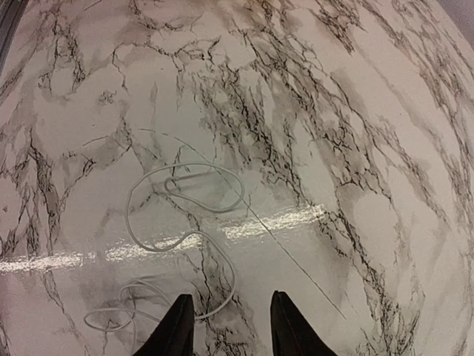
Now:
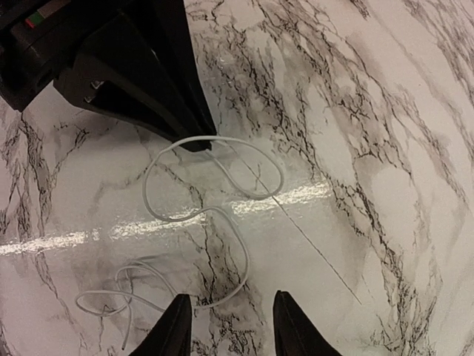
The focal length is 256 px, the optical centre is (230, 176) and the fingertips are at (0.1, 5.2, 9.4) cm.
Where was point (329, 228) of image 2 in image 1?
[313, 250]
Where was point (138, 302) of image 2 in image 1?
[141, 316]
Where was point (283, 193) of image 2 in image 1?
[271, 219]
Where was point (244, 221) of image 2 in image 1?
[236, 245]
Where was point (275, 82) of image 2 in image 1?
[264, 119]
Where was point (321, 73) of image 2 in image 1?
[306, 109]
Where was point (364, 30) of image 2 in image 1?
[348, 65]
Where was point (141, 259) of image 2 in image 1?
[143, 278]
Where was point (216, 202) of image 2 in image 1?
[211, 228]
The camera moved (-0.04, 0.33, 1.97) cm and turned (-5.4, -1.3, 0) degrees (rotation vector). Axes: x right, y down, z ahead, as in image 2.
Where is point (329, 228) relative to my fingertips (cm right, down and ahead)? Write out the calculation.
Same point in image 1: (313, 250)
Lens distortion: too large to triangulate
Estimated depth ≈ 15.3 cm
Right of the camera ≈ 6.3 cm
Down from the camera ≈ 3.4 cm
From the fingertips = (right, down, depth) - fingertips = (6.3, 3.4, 15.3) - (0.1, 5.2, 9.4) = (6.2, -1.8, 5.9) cm
Would the fingertips close on that exact spot? no
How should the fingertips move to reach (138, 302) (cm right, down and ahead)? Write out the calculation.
Same point in image 1: (141, 316)
Lens distortion: too large to triangulate
Estimated depth ≈ 14.0 cm
Right of the camera ≈ -5.8 cm
Down from the camera ≈ 7.9 cm
From the fingertips = (right, down, depth) - fingertips = (-5.8, 7.9, 14.0) - (0.1, 5.2, 9.4) = (-5.9, 2.7, 4.6) cm
Would the fingertips close on that exact spot? no
